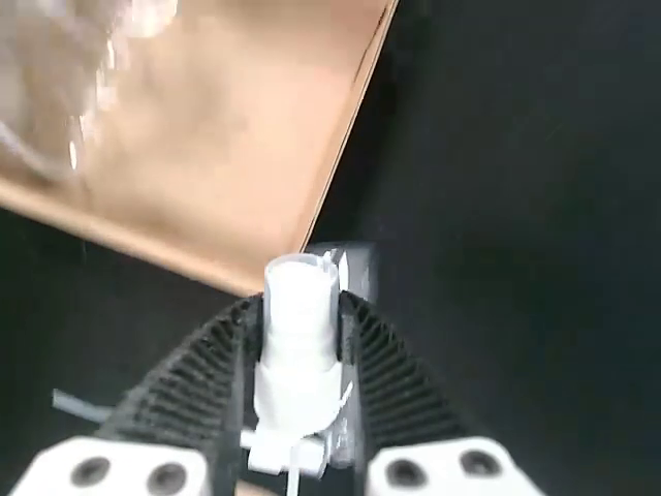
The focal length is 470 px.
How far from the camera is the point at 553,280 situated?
0.919ft

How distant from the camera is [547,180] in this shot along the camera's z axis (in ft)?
0.919

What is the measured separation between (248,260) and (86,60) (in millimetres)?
139

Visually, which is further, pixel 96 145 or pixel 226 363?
pixel 96 145

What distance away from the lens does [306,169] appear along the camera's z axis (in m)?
0.265

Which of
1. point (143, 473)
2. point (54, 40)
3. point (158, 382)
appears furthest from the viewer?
point (54, 40)

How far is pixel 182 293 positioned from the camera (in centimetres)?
26.1

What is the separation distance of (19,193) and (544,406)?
11.85 inches

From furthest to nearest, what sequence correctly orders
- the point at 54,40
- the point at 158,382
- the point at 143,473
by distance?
the point at 54,40
the point at 158,382
the point at 143,473

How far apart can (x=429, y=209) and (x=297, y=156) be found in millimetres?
82

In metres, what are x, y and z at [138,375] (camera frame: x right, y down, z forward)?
(-0.102, 0.073, 0.259)

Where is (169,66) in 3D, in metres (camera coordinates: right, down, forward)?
(-0.085, -0.097, 0.259)

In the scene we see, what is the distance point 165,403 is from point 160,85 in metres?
0.215

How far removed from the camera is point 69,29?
0.251 metres

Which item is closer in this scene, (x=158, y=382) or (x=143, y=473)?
(x=143, y=473)

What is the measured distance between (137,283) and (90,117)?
0.306 ft

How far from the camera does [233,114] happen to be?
0.262 m

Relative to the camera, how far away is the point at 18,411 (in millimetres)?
253

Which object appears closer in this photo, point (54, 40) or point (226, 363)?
point (226, 363)

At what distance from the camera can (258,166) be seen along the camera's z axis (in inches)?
10.35

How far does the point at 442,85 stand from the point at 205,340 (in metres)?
0.228

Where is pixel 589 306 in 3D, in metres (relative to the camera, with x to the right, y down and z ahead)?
(0.159, 0.038, 0.282)

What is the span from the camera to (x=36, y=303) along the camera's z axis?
0.832ft
